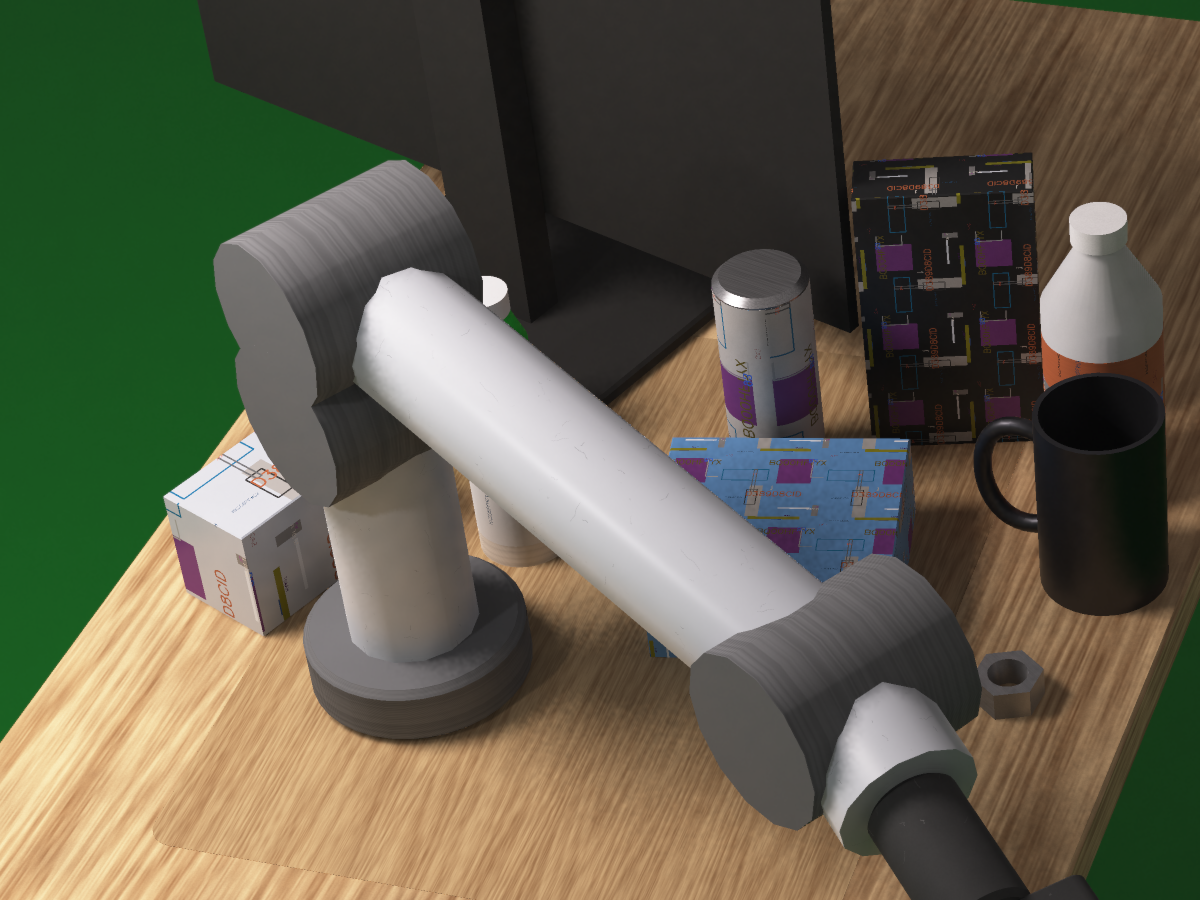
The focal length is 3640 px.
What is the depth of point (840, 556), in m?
1.90
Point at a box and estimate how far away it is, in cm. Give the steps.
Pixel: (948, 294)
Opposite edges: (860, 304), (1038, 296)
Span in pixels = √((1038 − 860)² + (304 − 296)²) = 178 px
Real span ≈ 9.6 cm
Distance from the camera = focal length × real span / span in pixels = 3640 × 9.6 / 178 = 196.3 cm
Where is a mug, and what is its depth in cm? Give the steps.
Pixel: (1092, 491)
Opposite edges: (1068, 378), (1073, 610)
Span in pixels = √((1073 − 1068)² + (610 − 378)²) = 232 px
Real span ≈ 12.3 cm
Distance from the camera = focal length × real span / span in pixels = 3640 × 12.3 / 232 = 193.0 cm
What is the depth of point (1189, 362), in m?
2.07
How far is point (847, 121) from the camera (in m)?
2.30
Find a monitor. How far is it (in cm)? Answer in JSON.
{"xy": [585, 144], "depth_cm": 207.0}
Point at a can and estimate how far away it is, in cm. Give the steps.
Pixel: (767, 346)
Opposite edges: (757, 249), (775, 437)
Span in pixels = √((775 − 757)² + (437 − 249)²) = 189 px
Real span ≈ 10.5 cm
Distance from the camera = focal length × real span / span in pixels = 3640 × 10.5 / 189 = 202.2 cm
